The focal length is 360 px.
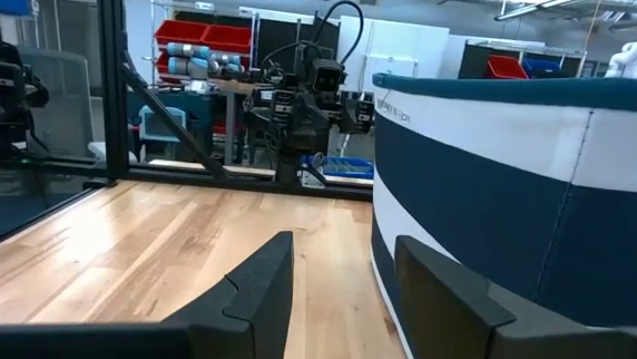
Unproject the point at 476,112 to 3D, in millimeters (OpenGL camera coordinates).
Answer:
(79, 34, -181)

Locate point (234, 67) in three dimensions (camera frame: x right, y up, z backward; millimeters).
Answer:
(-750, 993, -3197)

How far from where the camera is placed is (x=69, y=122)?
139.3 cm

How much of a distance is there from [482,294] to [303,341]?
1.031 ft

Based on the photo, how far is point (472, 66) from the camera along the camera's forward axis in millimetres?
4470

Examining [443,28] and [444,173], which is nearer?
[444,173]

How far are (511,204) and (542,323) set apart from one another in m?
0.118

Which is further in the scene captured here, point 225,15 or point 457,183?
point 225,15

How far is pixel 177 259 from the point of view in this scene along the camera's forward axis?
1.548 feet

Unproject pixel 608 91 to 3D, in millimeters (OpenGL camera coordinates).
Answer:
(98, 30, -123)

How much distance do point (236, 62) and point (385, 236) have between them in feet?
10.811

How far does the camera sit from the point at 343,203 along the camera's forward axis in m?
0.755

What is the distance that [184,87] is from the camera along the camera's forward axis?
2487 millimetres

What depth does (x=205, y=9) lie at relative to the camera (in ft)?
14.276

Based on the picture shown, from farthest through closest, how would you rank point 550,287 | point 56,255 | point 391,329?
point 56,255 > point 391,329 > point 550,287

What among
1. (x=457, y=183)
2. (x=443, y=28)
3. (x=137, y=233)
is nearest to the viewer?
(x=457, y=183)

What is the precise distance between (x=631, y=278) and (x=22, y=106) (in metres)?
0.946

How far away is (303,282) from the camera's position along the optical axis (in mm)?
452

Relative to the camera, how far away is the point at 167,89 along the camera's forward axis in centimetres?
243.9

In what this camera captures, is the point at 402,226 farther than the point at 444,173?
Yes

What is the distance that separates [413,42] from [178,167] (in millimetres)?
4736

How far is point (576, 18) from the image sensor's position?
483.8 centimetres

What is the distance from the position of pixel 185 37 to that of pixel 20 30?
1.564 m
